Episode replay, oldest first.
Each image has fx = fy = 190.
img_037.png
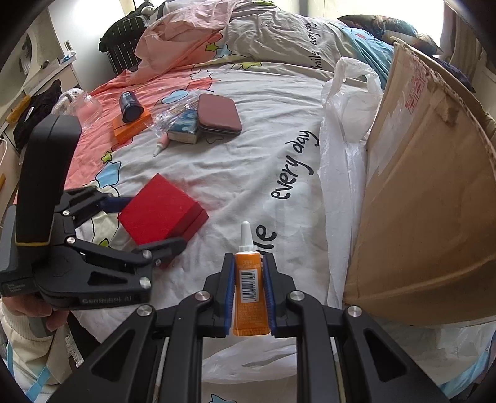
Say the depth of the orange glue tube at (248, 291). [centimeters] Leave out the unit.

10.8

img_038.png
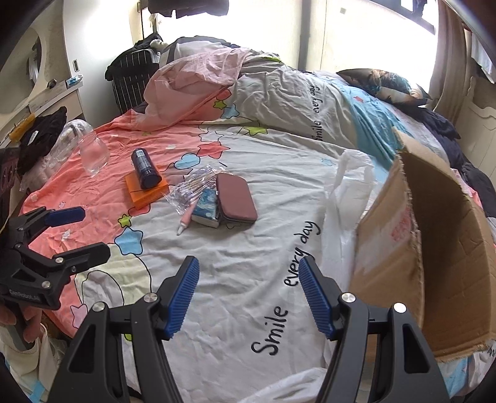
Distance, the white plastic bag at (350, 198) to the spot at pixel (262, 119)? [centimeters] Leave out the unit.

33.6

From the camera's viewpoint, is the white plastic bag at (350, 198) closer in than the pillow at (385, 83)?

Yes.

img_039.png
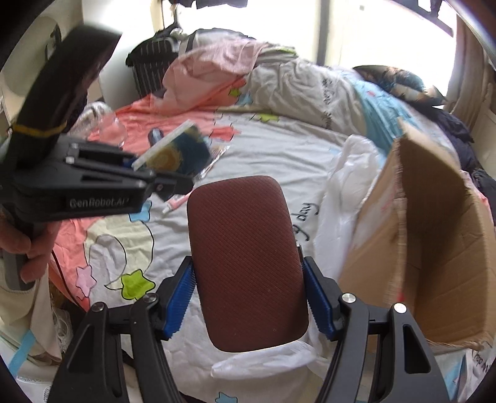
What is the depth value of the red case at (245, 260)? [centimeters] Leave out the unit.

10.1

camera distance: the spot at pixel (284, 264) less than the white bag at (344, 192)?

Yes.

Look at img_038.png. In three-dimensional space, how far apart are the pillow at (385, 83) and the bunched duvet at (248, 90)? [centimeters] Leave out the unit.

55.7

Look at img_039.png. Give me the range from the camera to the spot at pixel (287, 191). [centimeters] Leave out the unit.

33.3

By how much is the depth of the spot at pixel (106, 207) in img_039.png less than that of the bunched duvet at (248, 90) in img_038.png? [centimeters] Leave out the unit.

41.0

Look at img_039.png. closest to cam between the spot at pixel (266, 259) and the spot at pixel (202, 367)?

spot at pixel (266, 259)

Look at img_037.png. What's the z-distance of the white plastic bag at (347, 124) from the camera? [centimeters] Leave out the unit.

22.4

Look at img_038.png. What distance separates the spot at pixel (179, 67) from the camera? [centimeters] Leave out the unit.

45.1

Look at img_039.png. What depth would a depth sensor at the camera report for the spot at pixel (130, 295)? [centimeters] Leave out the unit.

22.2

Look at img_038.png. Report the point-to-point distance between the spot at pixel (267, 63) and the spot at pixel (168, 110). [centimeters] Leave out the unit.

36.2

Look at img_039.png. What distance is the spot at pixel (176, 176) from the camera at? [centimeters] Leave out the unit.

14.5

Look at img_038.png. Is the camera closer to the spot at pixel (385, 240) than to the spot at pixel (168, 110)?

Yes.

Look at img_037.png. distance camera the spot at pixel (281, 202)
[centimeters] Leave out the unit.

18.9

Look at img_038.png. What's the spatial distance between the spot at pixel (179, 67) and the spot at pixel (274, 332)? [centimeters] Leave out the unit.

70.9

